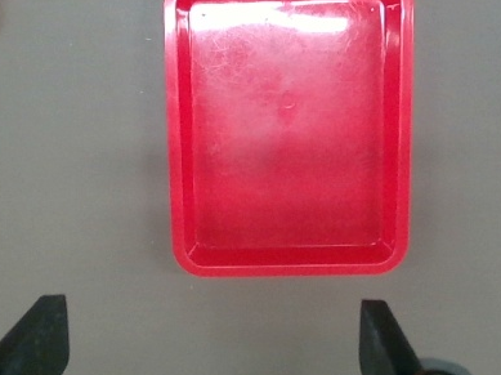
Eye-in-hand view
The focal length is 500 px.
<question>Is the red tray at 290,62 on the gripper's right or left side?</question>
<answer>right</answer>
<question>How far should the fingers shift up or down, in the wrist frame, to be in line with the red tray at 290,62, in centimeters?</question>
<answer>up: 8.7</answer>
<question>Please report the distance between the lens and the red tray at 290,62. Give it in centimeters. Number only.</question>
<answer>55.9</answer>
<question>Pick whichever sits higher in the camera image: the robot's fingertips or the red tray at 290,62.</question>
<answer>the red tray at 290,62</answer>
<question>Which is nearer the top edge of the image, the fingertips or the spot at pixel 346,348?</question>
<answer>the fingertips</answer>
